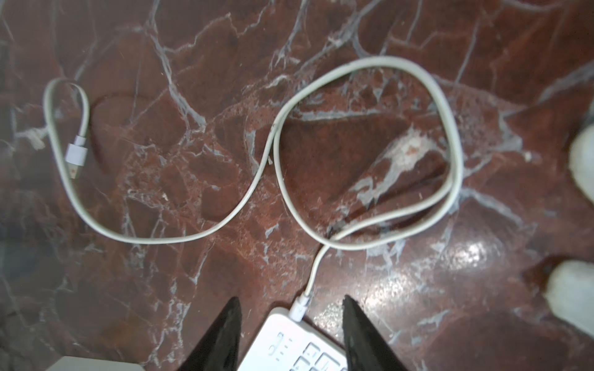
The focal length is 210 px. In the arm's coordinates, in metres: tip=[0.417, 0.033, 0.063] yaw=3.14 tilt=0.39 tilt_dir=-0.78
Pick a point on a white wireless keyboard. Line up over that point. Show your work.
White wireless keyboard: pixel (289, 347)
Spot straight below the gripper: (314, 246)
Offset right in the picture ≈ -0.017 m
Offset up in the picture ≈ -0.083 m
Picture right, in the arm's axes = (cos(yaw), sin(yaw)) = (cos(3.14), sin(3.14)) = (-1.000, 0.002)
Picture up, in the arm's axes = (-sin(yaw), cos(yaw)) = (-0.002, -1.000)
Move = offset right · picture right + offset up · picture up = -0.017 · (-1.000, 0.002) + (-0.083) · (-0.002, -1.000) = (0.017, 0.083) m
Goal = tip + move = (0.417, 0.033) + (0.017, 0.083) = (0.434, 0.116) m
Distance to move = √(0.017² + 0.083²) = 0.085 m
Already lined up (within 0.02 m)? 0.085 ≥ 0.02, so no
